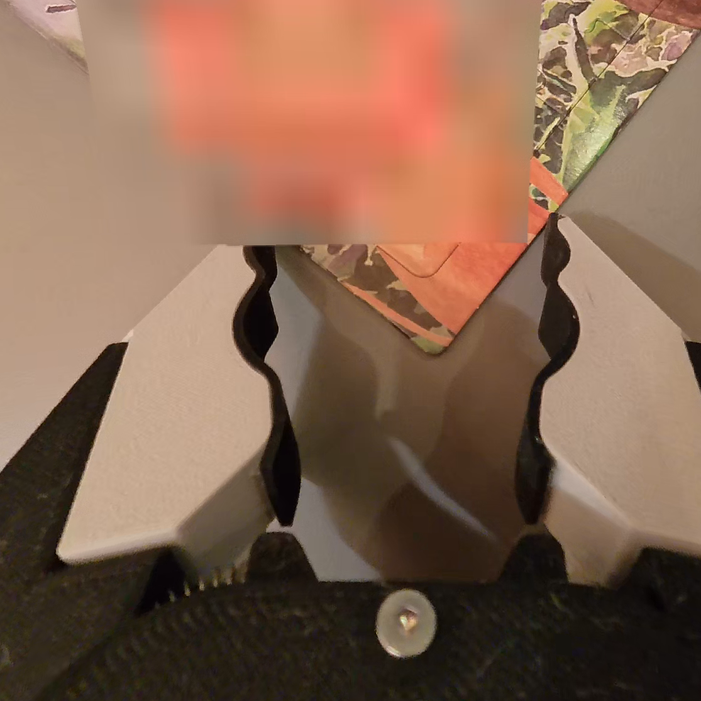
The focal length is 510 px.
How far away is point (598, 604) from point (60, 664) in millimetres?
54

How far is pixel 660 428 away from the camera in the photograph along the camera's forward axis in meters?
0.072

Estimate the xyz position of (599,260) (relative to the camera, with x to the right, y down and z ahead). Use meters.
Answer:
(0.057, -0.020, 0.106)

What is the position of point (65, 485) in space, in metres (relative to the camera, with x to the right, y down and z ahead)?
(-0.036, 0.017, 0.076)

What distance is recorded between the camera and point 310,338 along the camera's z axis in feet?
0.482

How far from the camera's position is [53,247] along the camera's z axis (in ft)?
0.519

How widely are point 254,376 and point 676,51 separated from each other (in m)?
0.160

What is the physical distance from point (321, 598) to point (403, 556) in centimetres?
9.1

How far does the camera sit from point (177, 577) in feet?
0.224

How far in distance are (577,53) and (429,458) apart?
13.1 centimetres

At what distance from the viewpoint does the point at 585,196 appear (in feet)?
0.453

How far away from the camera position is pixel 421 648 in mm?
56

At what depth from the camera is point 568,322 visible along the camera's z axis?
9.5 cm

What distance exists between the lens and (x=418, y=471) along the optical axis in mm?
142

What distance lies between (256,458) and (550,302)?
6.8 cm

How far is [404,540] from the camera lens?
0.141 meters

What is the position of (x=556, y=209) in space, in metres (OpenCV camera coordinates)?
(0.062, -0.042, 0.139)
